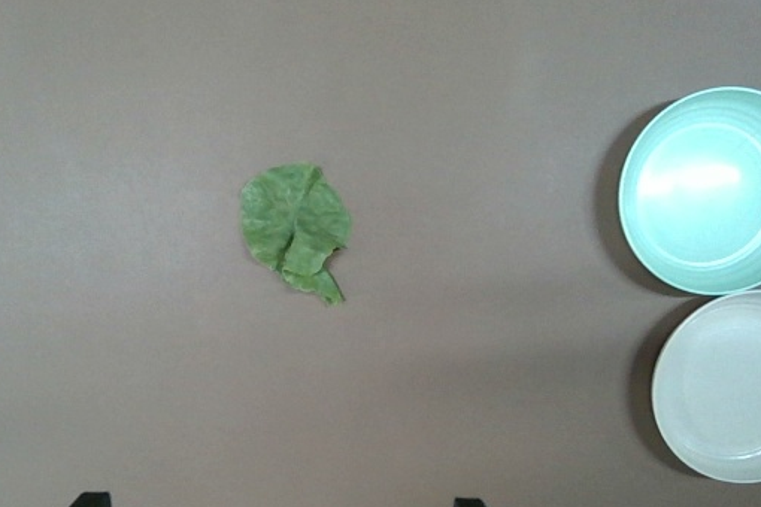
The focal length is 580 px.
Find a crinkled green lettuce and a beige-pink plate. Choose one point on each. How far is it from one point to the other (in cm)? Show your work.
Crinkled green lettuce: at (296, 228), depth: about 58.2 cm
Beige-pink plate: at (733, 385), depth: about 58.6 cm
Offset in the image plane: about 47.4 cm
Depth offset = 58.6 - 58.2 = 0.4 cm
Distance = sqrt(offset in the image plane^2 + depth offset^2) = sqrt(47.4^2 + 0.4^2) = 47.4 cm
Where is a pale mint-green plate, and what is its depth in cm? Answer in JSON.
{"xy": [711, 190], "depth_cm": 57.2}
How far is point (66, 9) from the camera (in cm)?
56.7
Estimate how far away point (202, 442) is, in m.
0.612
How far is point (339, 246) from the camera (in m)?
0.583
